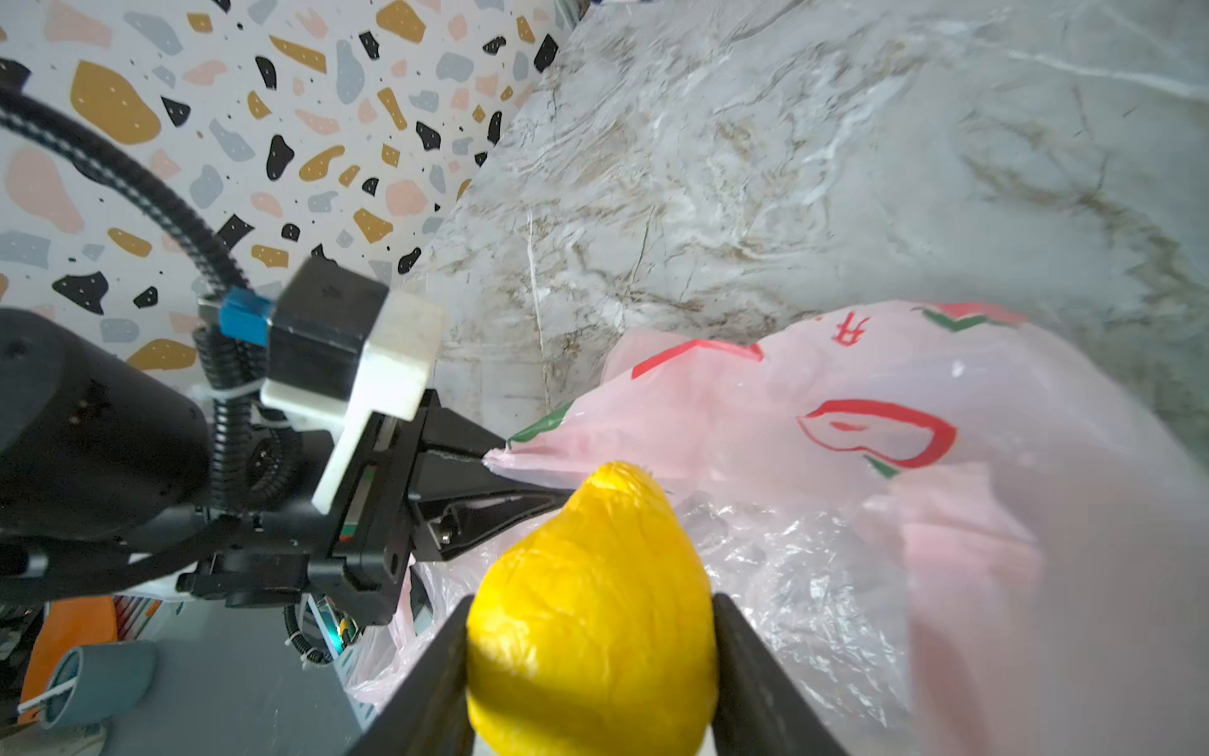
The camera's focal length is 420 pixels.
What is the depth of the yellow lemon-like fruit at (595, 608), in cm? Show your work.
True size: about 4.6 cm
Endpoints: (470, 608), (712, 608)
Apparent size = 712 - 470 = 242 px
Distance = focal length * true size / apparent size = 420 * 4.6 / 242 = 8.0 cm
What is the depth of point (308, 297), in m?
0.126
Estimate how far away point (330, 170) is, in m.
0.568
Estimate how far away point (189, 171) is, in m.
0.477
